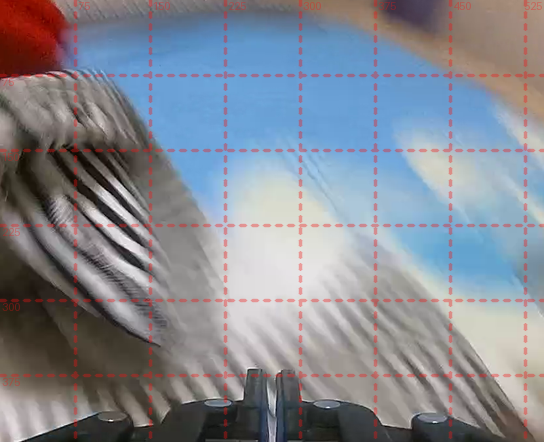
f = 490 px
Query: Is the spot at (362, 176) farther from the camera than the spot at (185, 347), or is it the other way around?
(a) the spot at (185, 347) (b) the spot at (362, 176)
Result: (b)
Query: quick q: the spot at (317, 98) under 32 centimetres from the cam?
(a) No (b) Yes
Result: (a)
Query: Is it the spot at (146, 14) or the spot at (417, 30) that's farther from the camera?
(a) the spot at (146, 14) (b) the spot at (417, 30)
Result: (b)
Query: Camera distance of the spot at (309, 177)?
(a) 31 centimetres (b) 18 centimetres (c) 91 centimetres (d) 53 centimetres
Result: (d)
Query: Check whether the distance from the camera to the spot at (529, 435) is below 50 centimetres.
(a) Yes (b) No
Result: (a)
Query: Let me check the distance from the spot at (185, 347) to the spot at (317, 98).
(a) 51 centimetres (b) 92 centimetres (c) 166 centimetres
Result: (a)
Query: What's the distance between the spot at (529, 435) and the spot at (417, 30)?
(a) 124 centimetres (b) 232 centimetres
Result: (a)
